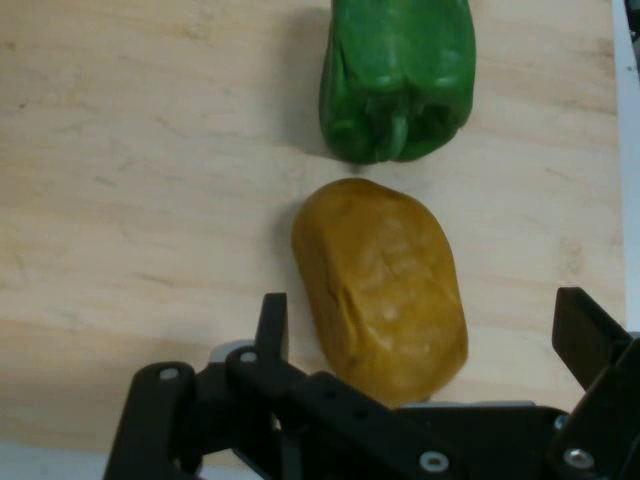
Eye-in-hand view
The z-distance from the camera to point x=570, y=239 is 282 millimetres.
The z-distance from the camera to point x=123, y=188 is 255 millimetres.
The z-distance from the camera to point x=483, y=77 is 304 millimetres.
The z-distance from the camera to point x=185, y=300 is 244 millimetres.
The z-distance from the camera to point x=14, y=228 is 243 millimetres.
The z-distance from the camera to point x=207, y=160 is 266 millimetres.
